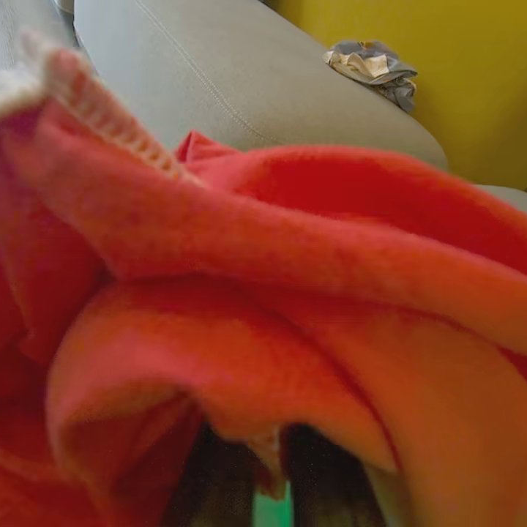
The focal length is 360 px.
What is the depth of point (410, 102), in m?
0.730
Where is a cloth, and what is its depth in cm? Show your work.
Pixel: (364, 61)
Opposite edges: (337, 44), (415, 89)
Size in the image = sqrt((415 - 337)^2 + (89 - 44)^2) = 90 px
Actual size ≈ 18.7 cm
Depth = focal length * actual size / size in the image = 360 * 18.7 / 90 = 74.8 cm
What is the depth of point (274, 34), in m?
0.819
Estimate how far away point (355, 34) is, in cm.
94.0
